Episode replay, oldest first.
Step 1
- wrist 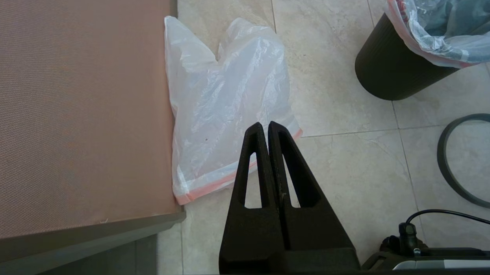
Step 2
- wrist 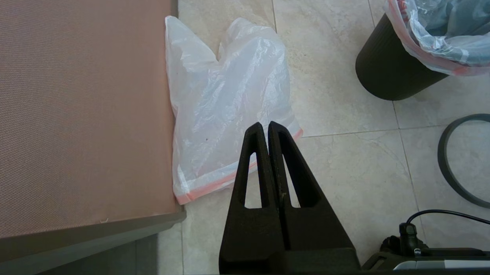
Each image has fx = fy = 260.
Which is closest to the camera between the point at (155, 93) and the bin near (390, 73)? the point at (155, 93)
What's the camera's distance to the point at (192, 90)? 57.7 centimeters
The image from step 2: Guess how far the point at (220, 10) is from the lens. 82.6 centimeters
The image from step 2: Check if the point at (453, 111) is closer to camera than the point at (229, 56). no
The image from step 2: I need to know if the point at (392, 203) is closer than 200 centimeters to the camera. yes
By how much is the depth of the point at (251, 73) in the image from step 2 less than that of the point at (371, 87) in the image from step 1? 12.9 centimeters
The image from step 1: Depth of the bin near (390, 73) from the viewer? 63.4 centimeters
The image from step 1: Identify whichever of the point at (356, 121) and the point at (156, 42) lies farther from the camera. the point at (356, 121)
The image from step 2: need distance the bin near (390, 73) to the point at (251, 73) 34.7 centimeters
